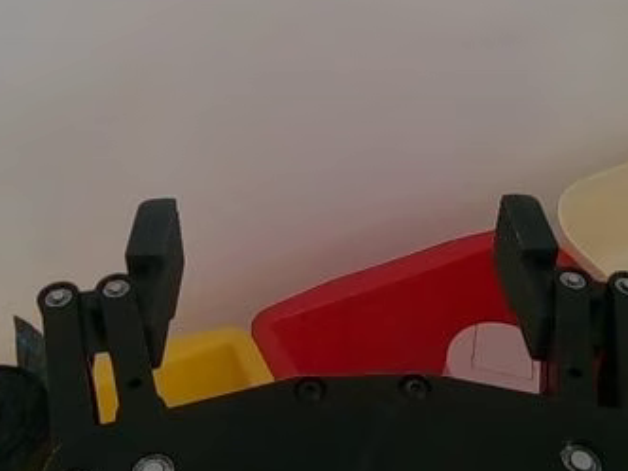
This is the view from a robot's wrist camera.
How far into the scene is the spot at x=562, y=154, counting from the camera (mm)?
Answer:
About 514 mm.
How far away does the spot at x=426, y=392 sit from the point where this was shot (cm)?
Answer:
That's 11.3 cm.
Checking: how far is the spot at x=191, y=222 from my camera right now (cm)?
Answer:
41.3 cm or so.
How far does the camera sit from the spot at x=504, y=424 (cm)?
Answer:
It's about 10.8 cm away.
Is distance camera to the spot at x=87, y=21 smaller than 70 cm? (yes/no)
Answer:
Yes.
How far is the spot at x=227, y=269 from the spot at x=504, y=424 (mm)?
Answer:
Somewhere around 343 mm.
